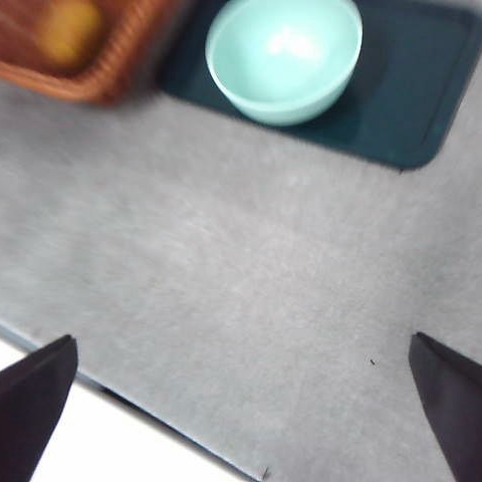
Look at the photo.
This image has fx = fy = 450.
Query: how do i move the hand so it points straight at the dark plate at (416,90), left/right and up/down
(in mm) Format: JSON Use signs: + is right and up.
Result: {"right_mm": 142, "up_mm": 51}
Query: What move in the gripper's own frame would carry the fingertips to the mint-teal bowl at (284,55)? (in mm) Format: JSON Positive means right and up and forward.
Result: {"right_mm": 36, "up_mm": 79, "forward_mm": 328}
